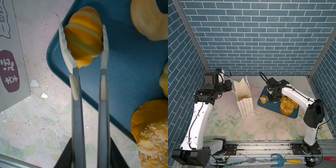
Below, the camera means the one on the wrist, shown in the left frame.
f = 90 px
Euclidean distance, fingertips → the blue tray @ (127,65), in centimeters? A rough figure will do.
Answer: About 15 centimeters.
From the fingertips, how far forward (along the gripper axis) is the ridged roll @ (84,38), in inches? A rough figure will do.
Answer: About 3 inches.
